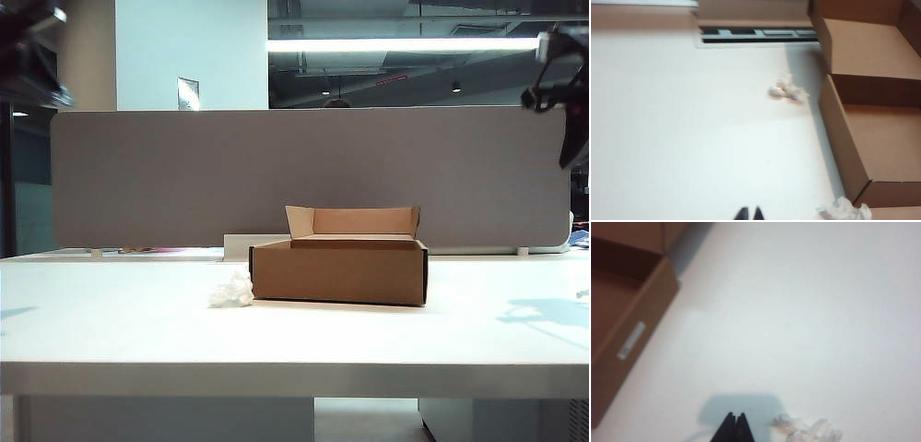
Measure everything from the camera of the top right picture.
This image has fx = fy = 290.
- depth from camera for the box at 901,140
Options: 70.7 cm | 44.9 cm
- 44.9 cm
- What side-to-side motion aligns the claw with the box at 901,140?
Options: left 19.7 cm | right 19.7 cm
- right 19.7 cm
